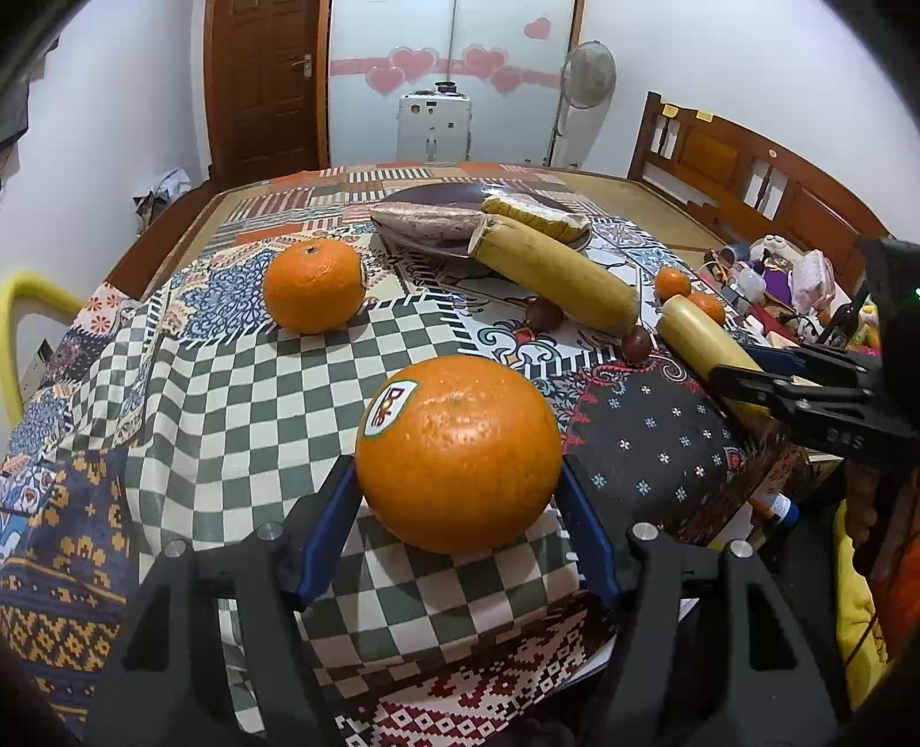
If the smaller orange at 672,281 were pushed directly toward the centre of the photo, which way would it move in the image, left or right?
left
After a quarter turn clockwise of the image, which of the smaller orange at 672,281 or the large orange at 458,450 lies closer to the left edge?
the large orange
If the only one of the smaller orange at 672,281 and the large orange at 458,450 left unmoved is the one nearest the lens, is the smaller orange at 672,281 left unmoved?
no
Suppose the image is mirrored so that its left and right trade places. Is the smaller orange at 672,281 then on the left or right side?
left
